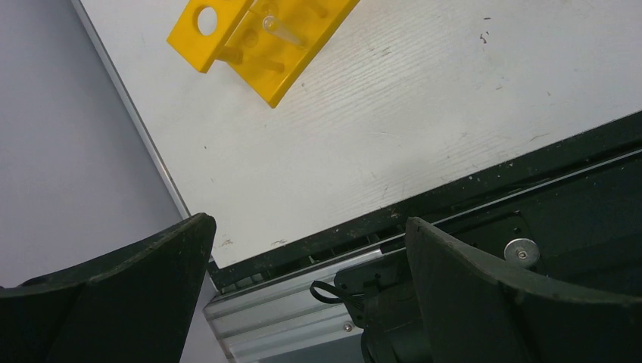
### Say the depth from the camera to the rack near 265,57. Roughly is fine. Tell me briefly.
The depth is 32 cm.

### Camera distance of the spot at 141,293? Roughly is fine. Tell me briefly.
I'd say 9 cm.

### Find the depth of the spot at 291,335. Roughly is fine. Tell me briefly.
Looks like 41 cm.

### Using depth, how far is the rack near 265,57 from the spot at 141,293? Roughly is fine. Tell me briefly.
Around 28 cm, point to point.

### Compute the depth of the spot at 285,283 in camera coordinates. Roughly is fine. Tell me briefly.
It's 40 cm away.

